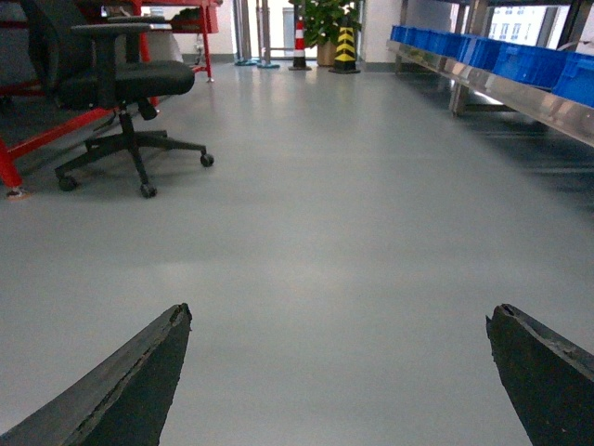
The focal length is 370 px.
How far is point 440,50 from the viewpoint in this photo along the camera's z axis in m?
2.50

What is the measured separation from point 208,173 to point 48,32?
731 millimetres

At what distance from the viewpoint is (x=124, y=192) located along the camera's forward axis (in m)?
1.52

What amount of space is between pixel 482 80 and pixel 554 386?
84.97 inches

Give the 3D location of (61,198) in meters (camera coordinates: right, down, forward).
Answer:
(-0.968, -0.135, 1.474)

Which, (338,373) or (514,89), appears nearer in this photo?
(338,373)

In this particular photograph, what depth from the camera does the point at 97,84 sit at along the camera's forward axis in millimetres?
1302

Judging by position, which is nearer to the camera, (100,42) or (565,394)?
(565,394)

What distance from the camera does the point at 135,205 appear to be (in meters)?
1.42

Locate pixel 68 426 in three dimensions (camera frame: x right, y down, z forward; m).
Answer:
(-0.040, 0.033, 0.063)

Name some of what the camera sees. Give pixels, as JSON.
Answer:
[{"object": "striped post", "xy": [345, 46]}]

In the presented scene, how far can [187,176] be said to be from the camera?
1660mm

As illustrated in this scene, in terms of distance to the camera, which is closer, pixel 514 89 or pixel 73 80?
pixel 73 80

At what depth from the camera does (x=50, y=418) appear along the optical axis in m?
0.07

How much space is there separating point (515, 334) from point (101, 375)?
91mm

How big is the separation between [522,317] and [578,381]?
2.1 cm

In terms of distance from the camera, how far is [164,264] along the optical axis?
1.09 meters

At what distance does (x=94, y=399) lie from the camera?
68mm
